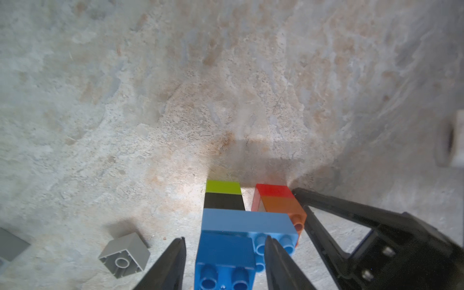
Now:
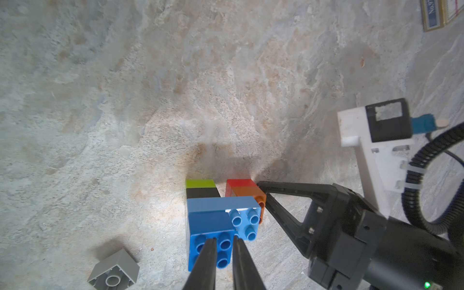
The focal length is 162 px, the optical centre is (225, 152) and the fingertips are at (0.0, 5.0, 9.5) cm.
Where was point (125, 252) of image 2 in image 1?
[137, 236]
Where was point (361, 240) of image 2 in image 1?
out of view
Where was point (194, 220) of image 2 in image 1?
[206, 242]
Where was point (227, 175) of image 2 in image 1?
[257, 176]
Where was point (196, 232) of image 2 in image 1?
[204, 261]
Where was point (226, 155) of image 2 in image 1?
[258, 152]
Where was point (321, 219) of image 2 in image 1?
[388, 266]
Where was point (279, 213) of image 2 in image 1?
[319, 235]
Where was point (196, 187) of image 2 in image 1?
[216, 191]
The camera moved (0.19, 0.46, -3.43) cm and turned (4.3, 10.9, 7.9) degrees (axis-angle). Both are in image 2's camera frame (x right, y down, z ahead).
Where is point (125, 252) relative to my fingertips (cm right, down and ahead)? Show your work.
In image 1: (137, 236)
Lens distortion: small
Without the rotation = (137, 236) rotated by (-4.3, -10.9, -7.9) degrees = (102, 281)
Shift in y = 281 - 252 = 29 px
Pixels from centre = 281 - 152 = 129 px
Depth = (focal length * move down - pixels from centre * move ahead) / shift = (162 * 0.46 - 129 * (-3.43)) / 29 = (74.52 - (-442.47)) / 29 = 516.99 / 29 = 17.8 cm
Right of the camera: about -10.9 cm
Down from the camera: about 10.2 cm
From the fingertips = (right, down, depth) - fingertips = (-10.9, 10.2, 17.8) - (0.0, 5.0, 9.5) = (-10.9, 5.2, 8.3) cm
Between the fingers? no
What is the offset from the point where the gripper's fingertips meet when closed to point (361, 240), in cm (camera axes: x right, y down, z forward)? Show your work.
In image 1: out of view, so can't triangulate
Depth: about 11.0 cm
Right of the camera: about 9.3 cm
Down from the camera: about 5.6 cm
From the fingertips = (right, down, depth) - fingertips = (9.3, 5.6, 11.0) - (0.0, 5.0, 9.5) = (9.3, 0.6, 1.5) cm
Between the fingers? no
